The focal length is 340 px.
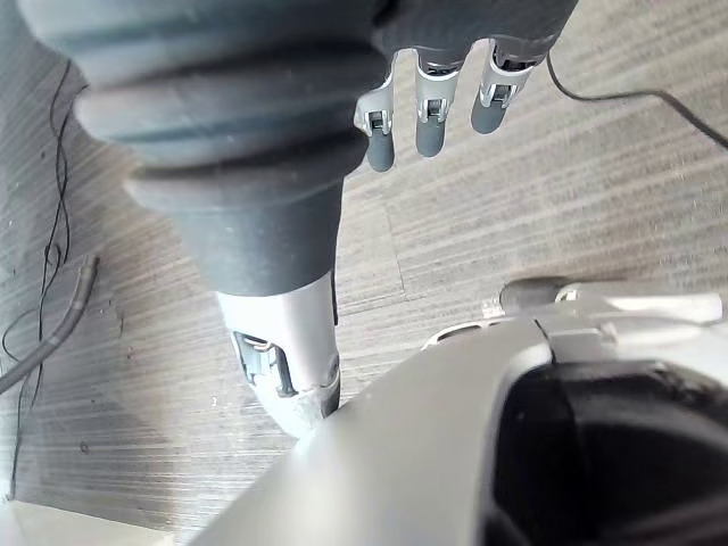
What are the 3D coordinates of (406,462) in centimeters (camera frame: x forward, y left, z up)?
(5.9, -0.9, -3.0)

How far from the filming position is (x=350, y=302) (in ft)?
2.251

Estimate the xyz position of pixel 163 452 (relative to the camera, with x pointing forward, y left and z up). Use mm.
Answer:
(872, 488, -418)

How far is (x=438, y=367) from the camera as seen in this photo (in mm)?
93

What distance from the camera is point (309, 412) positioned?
80 mm

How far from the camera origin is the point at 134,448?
3.015 ft

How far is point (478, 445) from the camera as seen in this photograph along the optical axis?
63 millimetres

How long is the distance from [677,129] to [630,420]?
2.022 feet

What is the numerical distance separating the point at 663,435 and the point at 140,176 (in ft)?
0.386

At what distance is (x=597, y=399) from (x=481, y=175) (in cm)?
57.9

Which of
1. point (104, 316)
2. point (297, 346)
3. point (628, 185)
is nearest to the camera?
point (297, 346)

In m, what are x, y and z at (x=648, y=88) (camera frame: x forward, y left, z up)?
(0.482, -0.417, 0.284)

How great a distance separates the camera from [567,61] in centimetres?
53.7

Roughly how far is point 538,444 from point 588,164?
1.965 ft

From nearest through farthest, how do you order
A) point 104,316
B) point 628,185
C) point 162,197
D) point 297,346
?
point 162,197
point 297,346
point 628,185
point 104,316

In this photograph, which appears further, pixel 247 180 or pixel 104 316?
pixel 104 316

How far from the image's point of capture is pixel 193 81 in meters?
0.043

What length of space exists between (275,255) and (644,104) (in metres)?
0.672

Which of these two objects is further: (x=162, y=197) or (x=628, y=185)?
(x=628, y=185)

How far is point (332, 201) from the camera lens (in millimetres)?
64

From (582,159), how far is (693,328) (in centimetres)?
52.6

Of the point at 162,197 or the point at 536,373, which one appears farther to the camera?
the point at 536,373

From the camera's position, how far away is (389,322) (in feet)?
2.114
